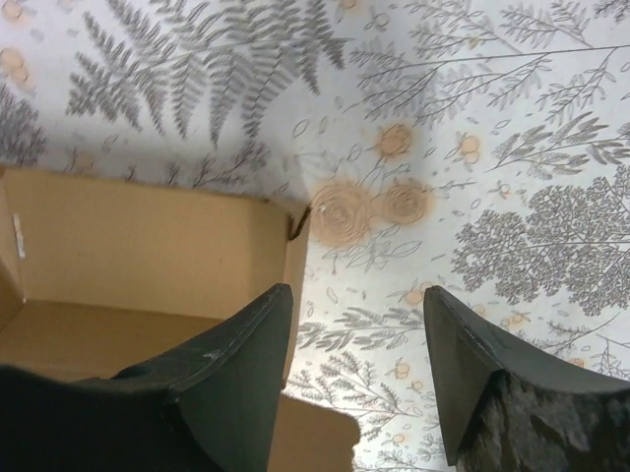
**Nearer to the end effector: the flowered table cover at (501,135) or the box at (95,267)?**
flowered table cover

